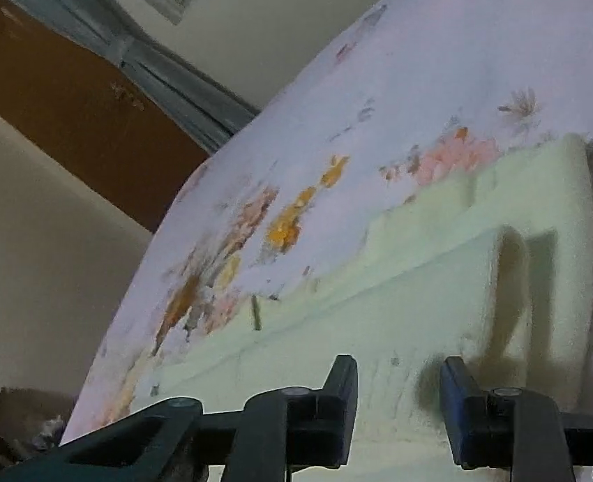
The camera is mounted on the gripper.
(1) Pixel (77,408) to the brown cupboard at pixel (69,98), how far?
Solution: 1.8 m.
(2) the depth at the brown cupboard at pixel (69,98)?
Solution: 2.2 m.
(3) Please compare pixel (506,320) and pixel (77,408) and say which is nearer to the camera.
Solution: Pixel (506,320).
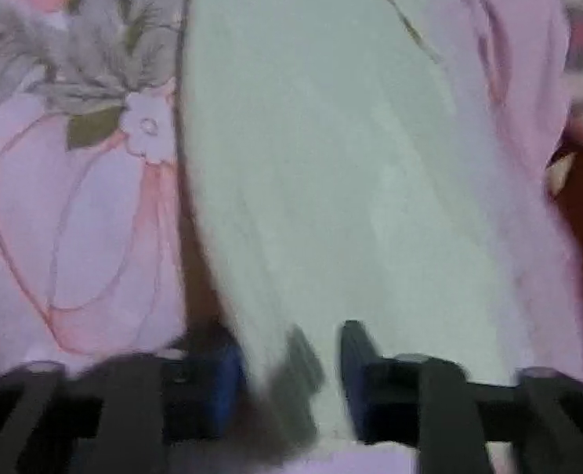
(4) Pixel (568,344) to the bunched pink blanket at pixel (512,7), how far?
Solution: 0.6 m.
(5) the depth at pixel (555,72)?
Solution: 0.9 m.
(6) Please compare pixel (154,336) and the bunched pink blanket at pixel (512,7) and say which is nearer to the camera.
Solution: Pixel (154,336).
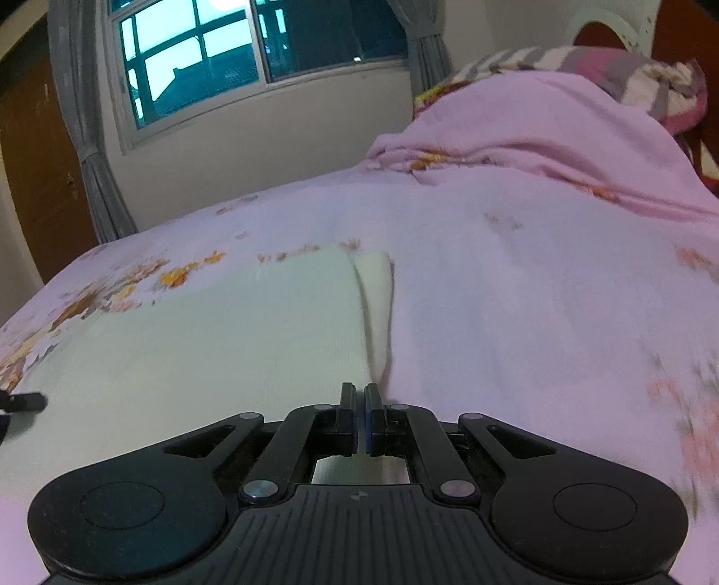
(7) Pixel (257,90) to the bunched pink blanket at pixel (539,149), how far?
Solution: 1.5 m.
(8) the depth at the bunched pink blanket at pixel (539,149)?
Solution: 0.4 m.
(9) Please compare pixel (579,167) and pixel (178,341) and say which is nearer to the camera.
Solution: Pixel (178,341).
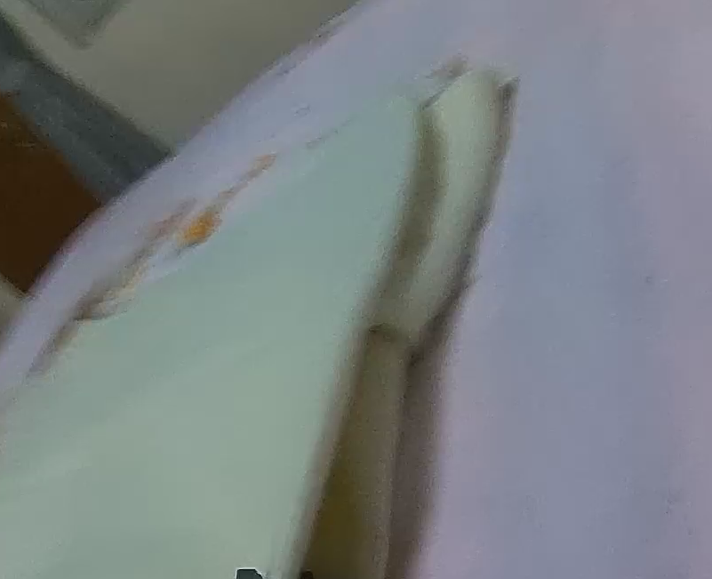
(10) Pixel (490,254) to pixel (701,522), how far?
Solution: 0.1 m.
(11) Please compare pixel (228,174) and pixel (701,522) and say which is nearer to the camera.
Solution: Pixel (701,522).
